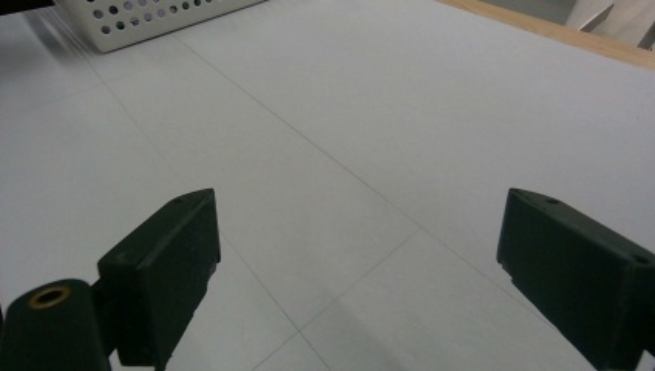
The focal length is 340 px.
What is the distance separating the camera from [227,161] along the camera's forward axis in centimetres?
24.3

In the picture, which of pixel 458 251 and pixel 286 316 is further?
pixel 458 251

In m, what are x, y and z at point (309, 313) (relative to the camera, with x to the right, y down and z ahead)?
(-0.009, 0.065, 0.170)

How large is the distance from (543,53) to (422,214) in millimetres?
255

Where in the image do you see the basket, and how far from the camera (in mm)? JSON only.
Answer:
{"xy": [145, 19], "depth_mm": 362}

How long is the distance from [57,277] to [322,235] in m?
0.148

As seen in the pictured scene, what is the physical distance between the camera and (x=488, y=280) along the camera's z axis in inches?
7.08

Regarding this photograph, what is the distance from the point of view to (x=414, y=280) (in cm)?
18.1

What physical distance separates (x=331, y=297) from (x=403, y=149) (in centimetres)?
12.6

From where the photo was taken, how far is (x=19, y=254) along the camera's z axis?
0.638ft

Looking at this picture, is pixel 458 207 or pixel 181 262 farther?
pixel 458 207

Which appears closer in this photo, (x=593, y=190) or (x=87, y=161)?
(x=593, y=190)

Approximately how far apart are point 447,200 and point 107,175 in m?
0.235

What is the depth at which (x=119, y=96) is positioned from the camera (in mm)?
301

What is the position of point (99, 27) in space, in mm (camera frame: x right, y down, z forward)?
(-230, -160, 337)

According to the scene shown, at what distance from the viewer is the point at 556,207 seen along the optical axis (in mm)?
82

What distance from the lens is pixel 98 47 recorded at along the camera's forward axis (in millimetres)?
347

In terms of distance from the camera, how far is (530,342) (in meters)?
0.158
